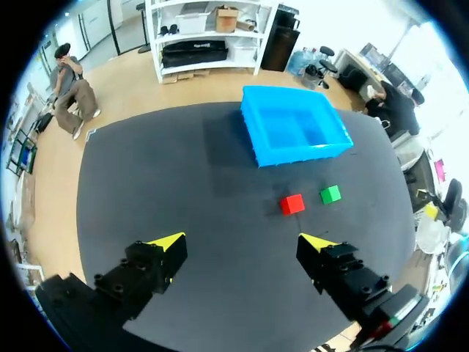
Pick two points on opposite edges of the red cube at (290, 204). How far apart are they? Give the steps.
Actual size ≈ 3.9 cm
Edges: (281, 207), (303, 201)
Size in pixels = √((303 − 281)² + (207 − 201)²) = 23 px
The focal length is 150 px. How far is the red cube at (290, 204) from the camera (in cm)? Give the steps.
Distance from the camera = focal length × actual size / size in pixels = 150 × 3.9 / 23 = 25.4 cm
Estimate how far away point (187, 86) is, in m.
1.31
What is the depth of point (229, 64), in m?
1.34
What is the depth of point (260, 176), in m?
0.29
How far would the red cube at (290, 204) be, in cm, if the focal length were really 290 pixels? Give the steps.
Distance from the camera = focal length × actual size / size in pixels = 290 × 3.9 / 23 = 49.2 cm
